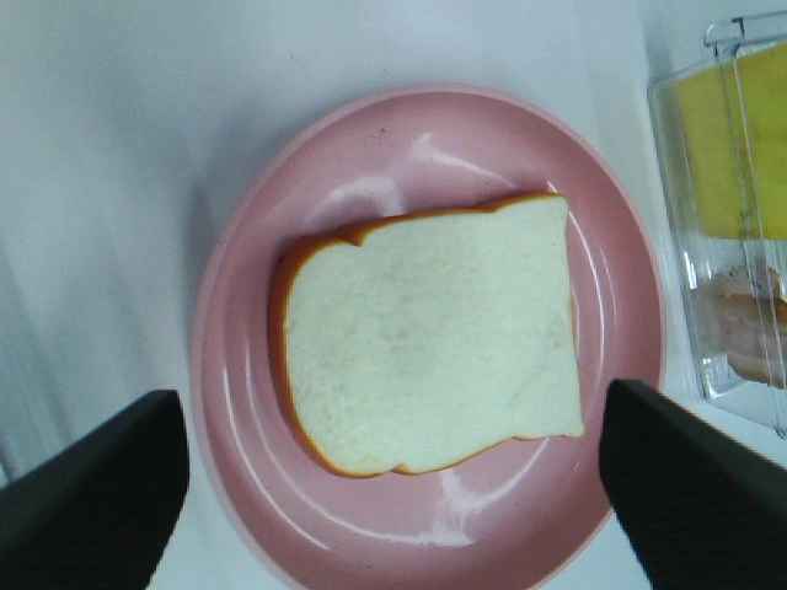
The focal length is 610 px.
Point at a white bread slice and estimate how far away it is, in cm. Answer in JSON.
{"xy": [422, 331], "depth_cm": 23.2}
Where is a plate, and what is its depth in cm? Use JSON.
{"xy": [496, 521], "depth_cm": 27.4}
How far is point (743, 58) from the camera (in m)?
0.262
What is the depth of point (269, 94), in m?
0.232
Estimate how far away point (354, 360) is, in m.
0.224
